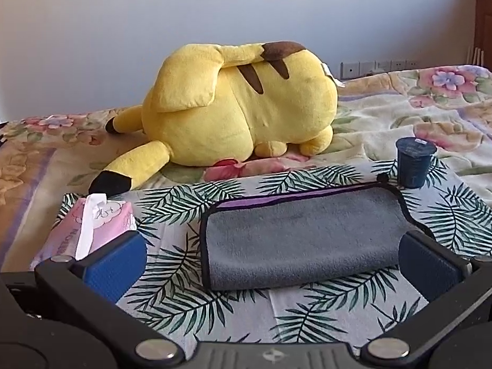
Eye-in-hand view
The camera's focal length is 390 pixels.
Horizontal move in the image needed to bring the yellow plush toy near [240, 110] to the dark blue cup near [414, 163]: right.
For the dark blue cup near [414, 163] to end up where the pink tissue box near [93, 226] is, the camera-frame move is 17.7 inches left, 2.9 inches down and 5.5 inches back.
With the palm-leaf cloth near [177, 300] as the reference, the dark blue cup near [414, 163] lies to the right in the picture.
